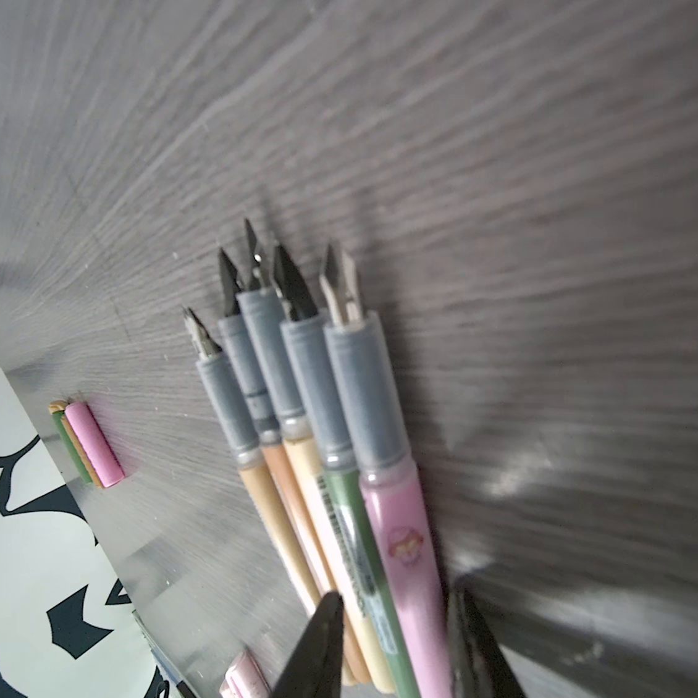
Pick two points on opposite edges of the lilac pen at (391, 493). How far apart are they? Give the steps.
Real size ~ 1.1 cm
Endpoints: (364, 500), (420, 487)
Size in pixels = sqrt((420 - 364)**2 + (500 - 487)**2) = 57 px
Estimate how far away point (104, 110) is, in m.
0.114
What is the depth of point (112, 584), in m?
0.741
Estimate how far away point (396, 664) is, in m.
0.102
